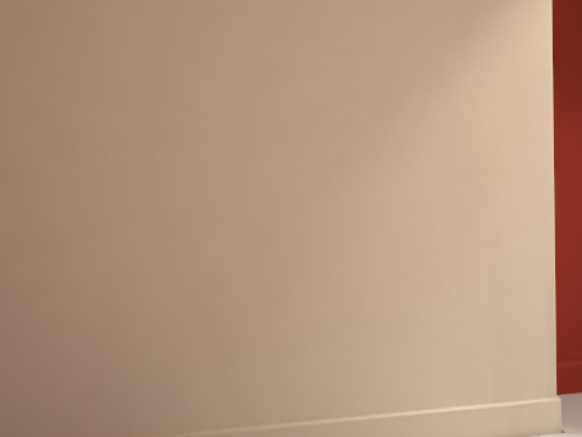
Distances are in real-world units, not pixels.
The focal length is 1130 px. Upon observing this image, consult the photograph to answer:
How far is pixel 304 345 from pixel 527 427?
1.04m

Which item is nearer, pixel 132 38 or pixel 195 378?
pixel 132 38

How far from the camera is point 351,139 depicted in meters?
4.61

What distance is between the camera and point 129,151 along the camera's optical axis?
4467mm

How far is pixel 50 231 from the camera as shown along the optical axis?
176 inches

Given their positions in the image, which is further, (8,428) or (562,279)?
(562,279)

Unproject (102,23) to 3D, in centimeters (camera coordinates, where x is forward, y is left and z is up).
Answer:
(436, 73, 76)

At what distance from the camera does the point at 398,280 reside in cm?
475

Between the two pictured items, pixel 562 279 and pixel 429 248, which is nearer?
pixel 429 248

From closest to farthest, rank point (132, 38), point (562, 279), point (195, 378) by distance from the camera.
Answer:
point (132, 38) → point (195, 378) → point (562, 279)

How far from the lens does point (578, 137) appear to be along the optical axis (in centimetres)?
523

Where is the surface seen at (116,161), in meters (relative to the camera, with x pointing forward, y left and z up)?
(4.46, 0.69, 0.22)

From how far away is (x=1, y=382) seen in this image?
4.54 m

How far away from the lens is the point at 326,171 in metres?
4.61

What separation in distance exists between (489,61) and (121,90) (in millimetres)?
1512

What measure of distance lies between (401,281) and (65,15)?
174cm

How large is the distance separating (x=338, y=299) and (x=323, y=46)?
104cm

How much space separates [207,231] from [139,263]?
0.30m

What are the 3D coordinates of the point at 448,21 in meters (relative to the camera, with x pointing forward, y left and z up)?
(4.59, -0.65, 0.81)

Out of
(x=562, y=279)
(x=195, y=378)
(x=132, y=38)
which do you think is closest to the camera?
(x=132, y=38)

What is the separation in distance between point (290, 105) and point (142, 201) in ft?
2.30

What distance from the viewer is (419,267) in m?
4.75

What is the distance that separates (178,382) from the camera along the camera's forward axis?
466cm
